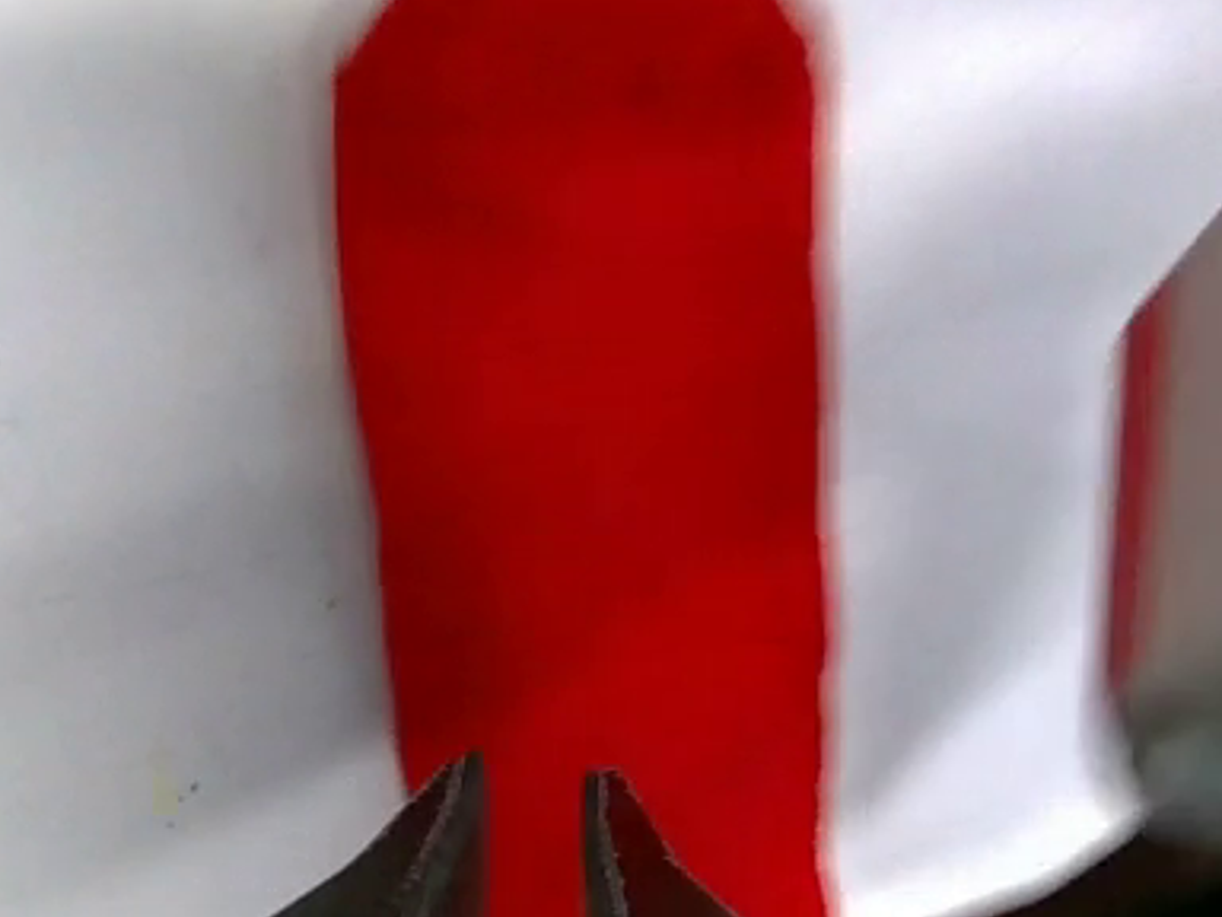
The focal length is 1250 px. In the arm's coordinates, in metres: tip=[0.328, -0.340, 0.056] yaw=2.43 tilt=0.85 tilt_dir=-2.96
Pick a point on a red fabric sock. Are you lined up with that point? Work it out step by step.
Red fabric sock: pixel (574, 113)
Where the gripper would land if lowered straight down: (365, 699)
Error right in the picture ≈ 0.032 m
Error up in the picture ≈ 0.083 m
Picture right, in the arm's axes = (cos(yaw), sin(yaw)) = (cos(2.43), sin(2.43)) = (-0.757, 0.653)
Picture up, in the arm's axes = (-sin(yaw), cos(yaw)) = (-0.653, -0.757)
Move = error right · picture right + error up · picture up = 0.032 · (-0.757, 0.653) + 0.083 · (-0.653, -0.757) = (-0.078, -0.042) m
New position = tip + move = (0.328, -0.340) + (-0.078, -0.042) = (0.250, -0.382) m
Length of the move = √((-0.078)² + (-0.042)²) = 0.089 m
Lined up (within 0.02 m)? 0.089 ≥ 0.02, so no
